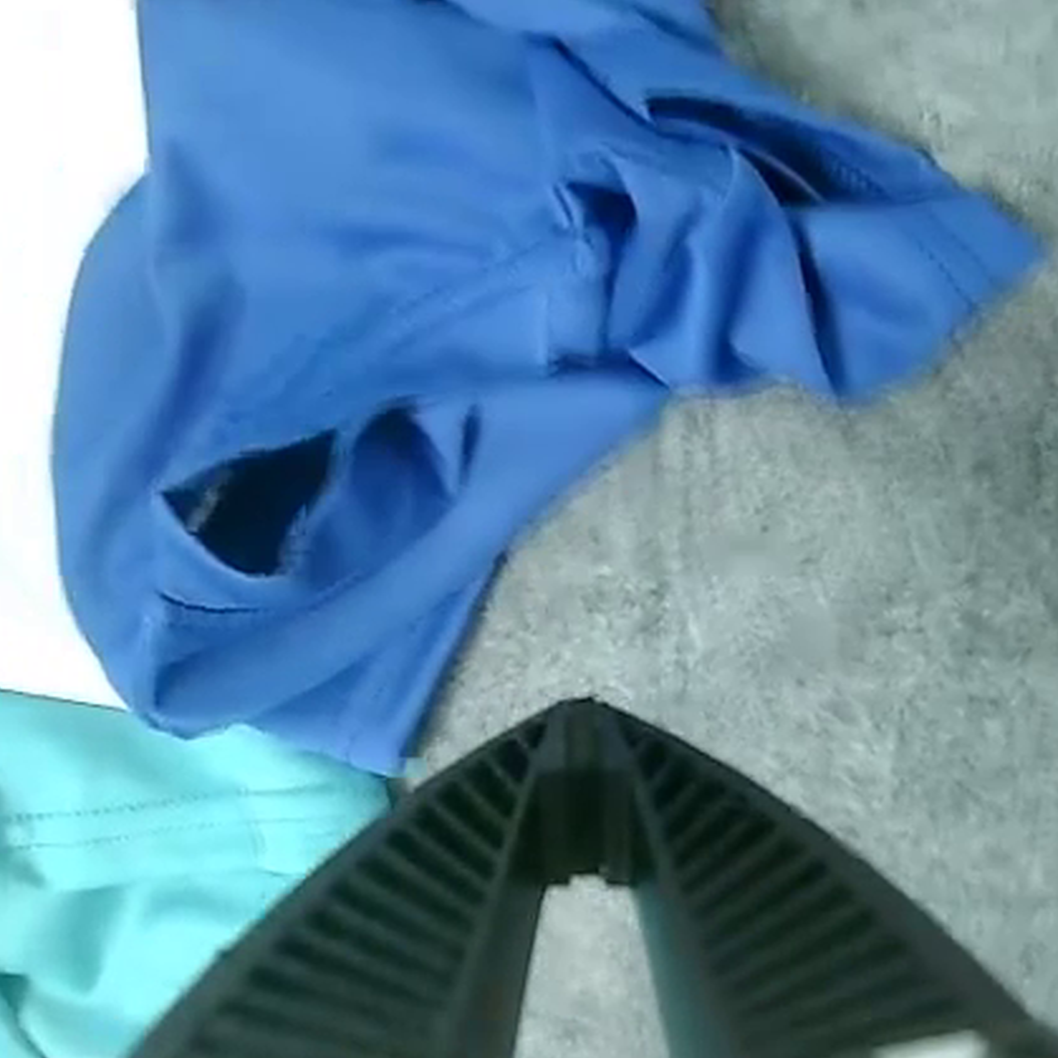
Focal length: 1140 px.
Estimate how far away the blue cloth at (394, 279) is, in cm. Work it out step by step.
True size: about 16.5 cm
Edges: (59, 530), (716, 39)
Size in pixels = sqrt((716 - 59)^2 + (530 - 39)^2) = 820 px
Distance = focal length * true size / size in pixels = 1140 * 16.5 / 820 = 22.9 cm
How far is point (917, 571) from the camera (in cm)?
23.3
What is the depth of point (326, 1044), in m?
0.082
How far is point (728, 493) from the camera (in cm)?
24.3
